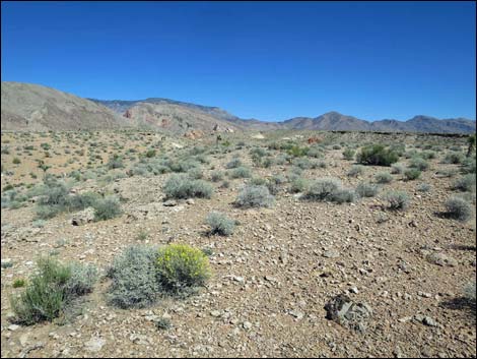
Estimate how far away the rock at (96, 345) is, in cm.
359.4
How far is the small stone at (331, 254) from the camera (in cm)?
572.3
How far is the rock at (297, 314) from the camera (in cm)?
418.2
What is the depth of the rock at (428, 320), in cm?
398.6
